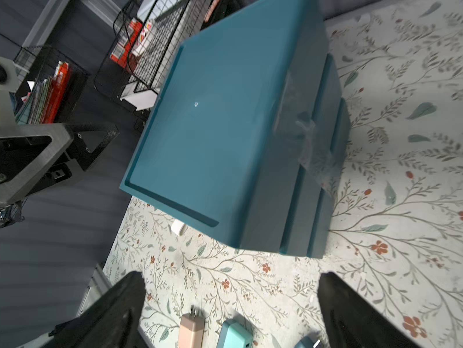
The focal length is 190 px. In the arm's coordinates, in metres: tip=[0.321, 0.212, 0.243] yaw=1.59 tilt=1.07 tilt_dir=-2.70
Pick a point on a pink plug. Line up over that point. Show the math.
Pink plug: pixel (191, 330)
Spot straight below the gripper: (338, 279)
Gap right in the image ≈ -0.246 m
Gap up in the image ≈ -0.076 m
Image right, in the arm's axes = (cos(yaw), sin(yaw)) = (cos(1.59), sin(1.59)) = (-0.019, 1.000)
Image up, in the arm's axes = (-sin(yaw), cos(yaw)) = (-1.000, -0.019)
Move = gap right * image right + gap up * image up = -0.246 * (-0.019, 1.000) + (-0.076) * (-1.000, -0.019) = (0.081, -0.245) m
Target = tip + move = (0.321, 0.212) + (0.081, -0.245) = (0.402, -0.033) m
Length of the move = sqrt(0.081^2 + (-0.245)^2) = 0.258 m
Lined up to begin with (within 0.02 m)? 0.258 >= 0.02, so no
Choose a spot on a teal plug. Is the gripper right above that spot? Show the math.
Teal plug: pixel (234, 334)
Spot straight below the gripper: (338, 279)
Gap right in the image ≈ -0.153 m
Gap up in the image ≈ -0.070 m
Image right, in the arm's axes = (cos(yaw), sin(yaw)) = (cos(1.59), sin(1.59)) = (-0.019, 1.000)
Image up, in the arm's axes = (-sin(yaw), cos(yaw)) = (-1.000, -0.019)
Move = gap right * image right + gap up * image up = -0.153 * (-0.019, 1.000) + (-0.070) * (-1.000, -0.019) = (0.073, -0.152) m
Target = tip + move = (0.321, 0.212) + (0.073, -0.152) = (0.394, 0.060) m
Length of the move = sqrt(0.073^2 + (-0.152)^2) = 0.169 m
Lined up (within 0.02 m)? 0.169 >= 0.02, so no
